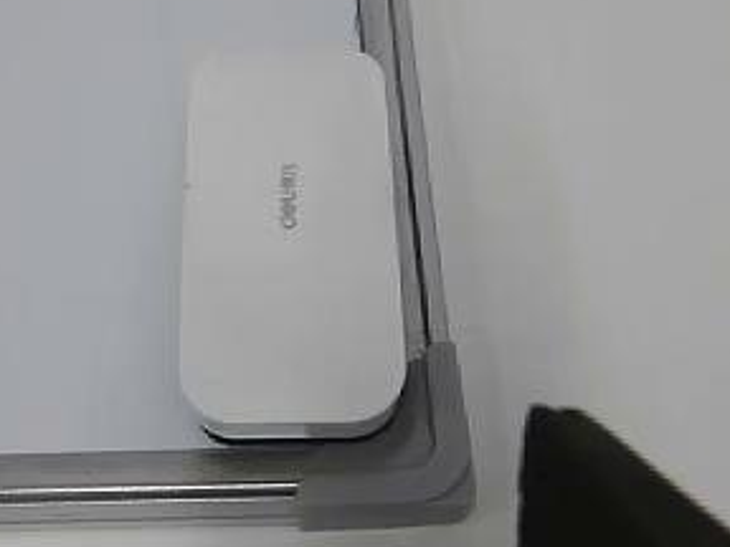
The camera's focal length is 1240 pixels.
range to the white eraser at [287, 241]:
13.9 inches
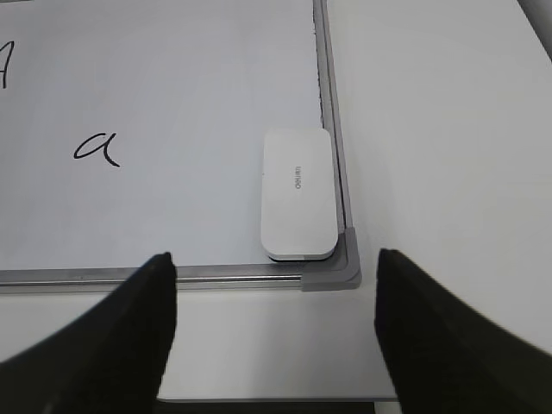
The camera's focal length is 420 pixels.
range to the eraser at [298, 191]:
13.9 inches
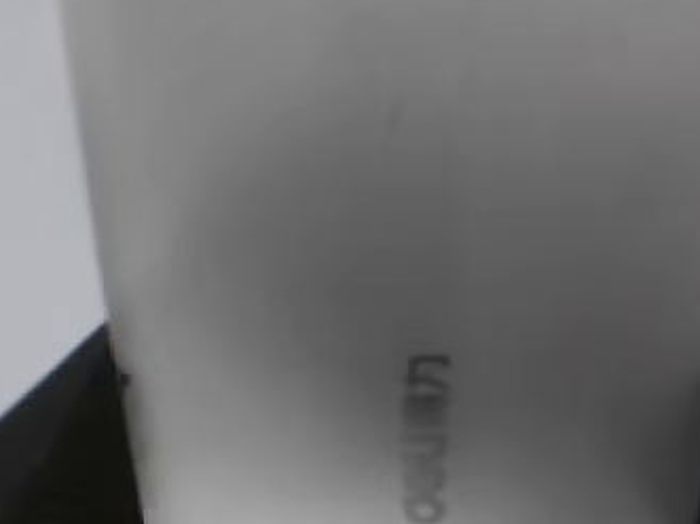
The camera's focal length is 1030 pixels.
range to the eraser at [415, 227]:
4.0 inches
